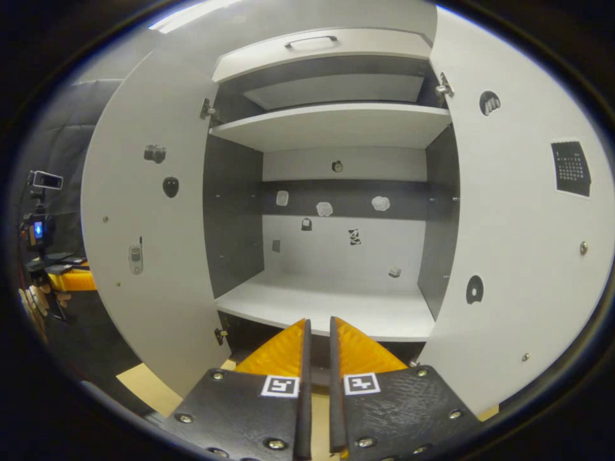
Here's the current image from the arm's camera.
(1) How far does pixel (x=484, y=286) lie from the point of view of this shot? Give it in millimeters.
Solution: 118 mm, roughly.
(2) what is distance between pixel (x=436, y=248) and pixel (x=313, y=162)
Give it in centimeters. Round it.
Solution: 35 cm
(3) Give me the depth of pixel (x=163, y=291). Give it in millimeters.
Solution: 236 mm.
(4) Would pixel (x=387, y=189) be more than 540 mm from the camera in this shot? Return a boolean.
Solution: false
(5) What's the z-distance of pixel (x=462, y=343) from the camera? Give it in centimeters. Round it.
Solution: Around 13 cm.
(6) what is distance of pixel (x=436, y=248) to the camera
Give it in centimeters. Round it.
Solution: It's roughly 31 cm from the lens.
